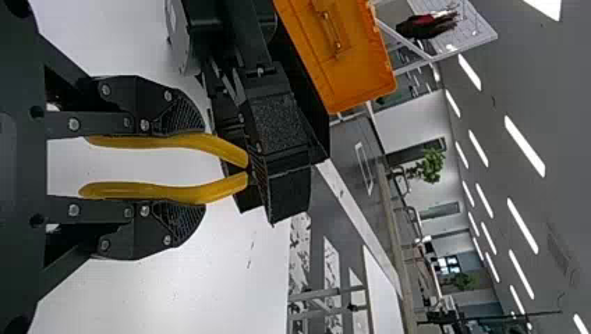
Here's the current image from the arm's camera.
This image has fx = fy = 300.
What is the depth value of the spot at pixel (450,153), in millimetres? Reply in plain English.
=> The spot at pixel (450,153) lies at roughly 7110 mm from the camera.
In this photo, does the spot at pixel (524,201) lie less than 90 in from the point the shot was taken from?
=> No.
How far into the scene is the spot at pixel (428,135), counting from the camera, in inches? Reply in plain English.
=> Looking through the camera, the spot at pixel (428,135) is about 281.1 in away.
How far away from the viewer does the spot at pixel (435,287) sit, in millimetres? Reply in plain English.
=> The spot at pixel (435,287) sits 7852 mm from the camera.
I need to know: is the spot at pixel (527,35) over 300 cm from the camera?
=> Yes.
